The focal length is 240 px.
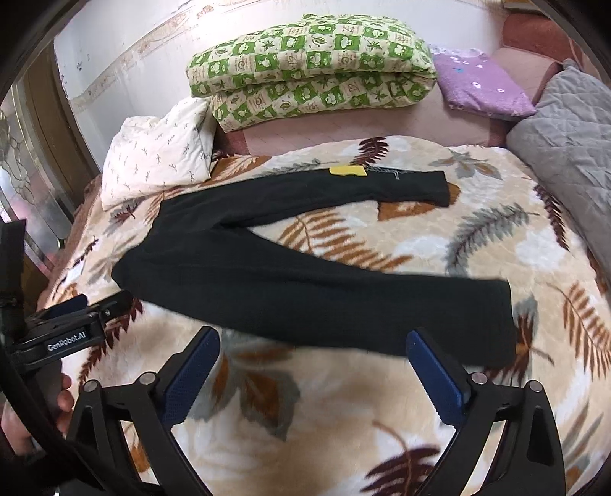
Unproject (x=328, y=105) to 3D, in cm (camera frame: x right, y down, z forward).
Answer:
(3.4, -31.0, 38.9)

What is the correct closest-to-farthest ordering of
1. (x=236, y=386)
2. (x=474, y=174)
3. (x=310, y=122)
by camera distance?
(x=236, y=386) < (x=474, y=174) < (x=310, y=122)

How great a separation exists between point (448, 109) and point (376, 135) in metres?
0.196

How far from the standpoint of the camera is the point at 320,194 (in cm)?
35.0

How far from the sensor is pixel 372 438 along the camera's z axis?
0.469 feet

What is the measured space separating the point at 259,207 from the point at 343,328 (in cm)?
22.1

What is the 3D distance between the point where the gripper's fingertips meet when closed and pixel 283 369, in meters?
0.096

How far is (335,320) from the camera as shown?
8.49 inches

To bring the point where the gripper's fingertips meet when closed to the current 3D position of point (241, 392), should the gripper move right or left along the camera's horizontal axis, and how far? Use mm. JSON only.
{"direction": "left", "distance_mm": 65}

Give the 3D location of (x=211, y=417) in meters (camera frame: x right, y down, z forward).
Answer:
(-0.093, 0.144, 0.169)

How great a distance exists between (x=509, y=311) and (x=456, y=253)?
0.350ft

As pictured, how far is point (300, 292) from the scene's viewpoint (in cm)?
23.9

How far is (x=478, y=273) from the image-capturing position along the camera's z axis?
0.730ft

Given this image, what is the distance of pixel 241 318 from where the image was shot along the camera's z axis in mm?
233

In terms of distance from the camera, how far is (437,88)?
363 millimetres

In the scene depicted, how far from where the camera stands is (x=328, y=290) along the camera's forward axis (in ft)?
0.773

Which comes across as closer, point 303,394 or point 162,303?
point 303,394

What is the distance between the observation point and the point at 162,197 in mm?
469

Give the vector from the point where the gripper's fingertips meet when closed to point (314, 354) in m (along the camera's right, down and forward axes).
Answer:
(0.002, 0.049, 0.075)

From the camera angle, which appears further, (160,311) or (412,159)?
(412,159)

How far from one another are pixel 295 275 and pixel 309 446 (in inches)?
6.65

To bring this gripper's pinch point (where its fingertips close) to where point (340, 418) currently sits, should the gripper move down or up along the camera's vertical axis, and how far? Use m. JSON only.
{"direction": "down", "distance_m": 0.092}

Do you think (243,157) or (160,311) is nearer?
(160,311)

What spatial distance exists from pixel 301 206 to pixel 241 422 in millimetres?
285

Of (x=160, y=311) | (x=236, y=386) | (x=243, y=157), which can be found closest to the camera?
(x=236, y=386)

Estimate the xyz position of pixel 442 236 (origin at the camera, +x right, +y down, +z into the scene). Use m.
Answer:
(0.169, -0.033, 0.269)

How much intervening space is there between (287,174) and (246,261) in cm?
22.1
